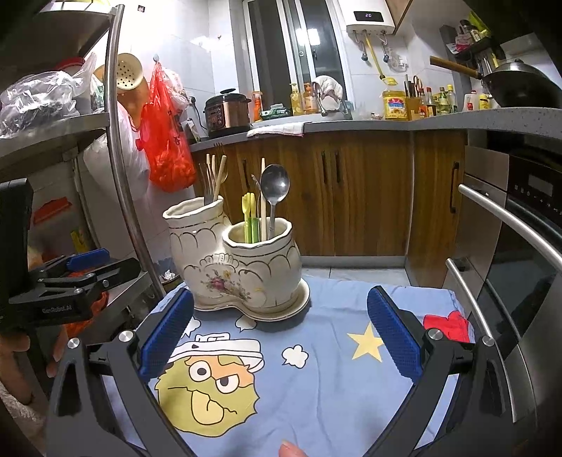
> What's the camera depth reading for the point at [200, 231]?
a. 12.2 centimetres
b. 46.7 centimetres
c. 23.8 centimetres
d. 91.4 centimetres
c
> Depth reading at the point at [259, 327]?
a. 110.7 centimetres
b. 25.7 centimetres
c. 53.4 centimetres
b
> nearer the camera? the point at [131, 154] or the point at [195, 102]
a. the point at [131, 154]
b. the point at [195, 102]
a
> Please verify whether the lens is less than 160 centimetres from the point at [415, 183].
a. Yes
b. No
a
